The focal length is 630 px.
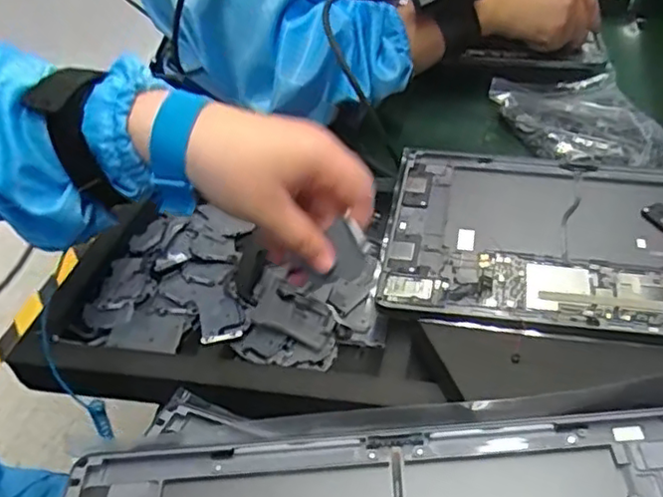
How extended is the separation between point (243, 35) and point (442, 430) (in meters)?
0.416

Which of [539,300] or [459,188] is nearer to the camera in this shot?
[539,300]

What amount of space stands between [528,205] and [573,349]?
124 mm

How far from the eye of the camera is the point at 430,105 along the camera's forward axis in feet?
2.350

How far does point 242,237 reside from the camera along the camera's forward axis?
19.59 inches

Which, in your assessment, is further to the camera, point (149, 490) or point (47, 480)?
point (47, 480)

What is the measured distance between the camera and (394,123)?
0.758 metres

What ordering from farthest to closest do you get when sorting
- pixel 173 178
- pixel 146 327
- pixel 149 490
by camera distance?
pixel 146 327 > pixel 173 178 > pixel 149 490

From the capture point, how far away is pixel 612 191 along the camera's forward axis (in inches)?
17.49

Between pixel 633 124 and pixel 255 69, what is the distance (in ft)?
1.088

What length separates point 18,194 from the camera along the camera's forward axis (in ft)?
1.144

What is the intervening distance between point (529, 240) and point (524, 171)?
8.2 centimetres

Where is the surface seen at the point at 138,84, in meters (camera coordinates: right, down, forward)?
(-0.099, -0.084, 0.349)

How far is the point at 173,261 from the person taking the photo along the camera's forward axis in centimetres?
47.8

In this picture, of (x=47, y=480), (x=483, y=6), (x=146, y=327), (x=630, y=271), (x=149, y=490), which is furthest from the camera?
(x=483, y=6)

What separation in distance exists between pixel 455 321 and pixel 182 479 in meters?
0.183

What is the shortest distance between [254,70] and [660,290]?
38.2 cm

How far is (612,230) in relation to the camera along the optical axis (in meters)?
0.414

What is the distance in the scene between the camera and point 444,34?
60.6 centimetres

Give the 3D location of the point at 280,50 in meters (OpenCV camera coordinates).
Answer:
(-0.042, -0.166, 0.558)

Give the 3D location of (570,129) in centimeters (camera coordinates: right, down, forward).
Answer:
(22.3, -11.0, 58.2)

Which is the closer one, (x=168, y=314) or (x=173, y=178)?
(x=173, y=178)

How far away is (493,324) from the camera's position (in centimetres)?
36.1
